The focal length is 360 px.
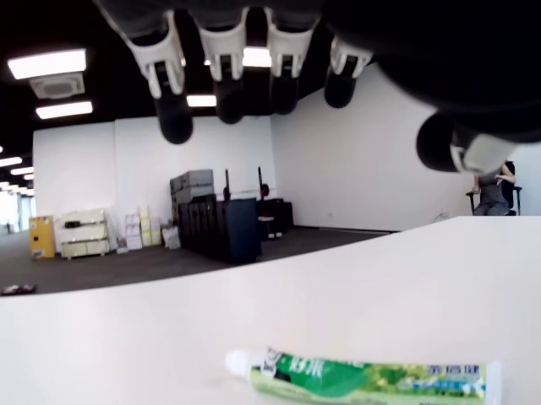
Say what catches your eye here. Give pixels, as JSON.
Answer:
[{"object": "toothpaste tube", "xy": [363, 380]}]

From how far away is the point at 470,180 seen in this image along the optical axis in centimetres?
370.1
